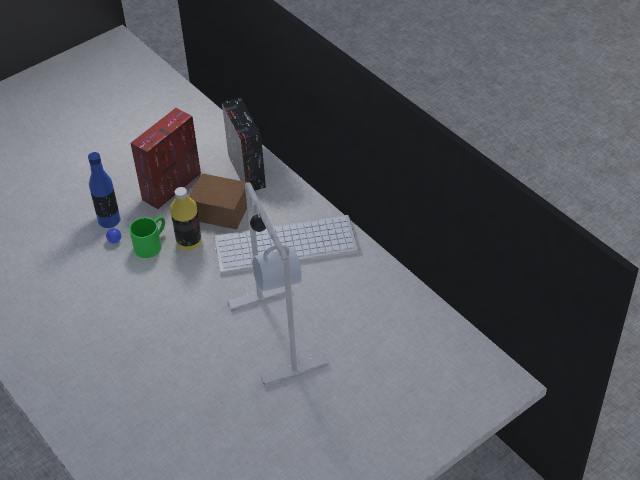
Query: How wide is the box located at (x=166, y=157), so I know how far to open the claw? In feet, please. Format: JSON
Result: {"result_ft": 0.6}
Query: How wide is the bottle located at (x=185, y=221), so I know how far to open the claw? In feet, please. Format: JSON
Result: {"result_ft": 0.2}
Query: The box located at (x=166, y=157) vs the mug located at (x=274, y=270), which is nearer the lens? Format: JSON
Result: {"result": "mug"}
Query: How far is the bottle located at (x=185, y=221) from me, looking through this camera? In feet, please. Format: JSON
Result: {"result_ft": 9.3}
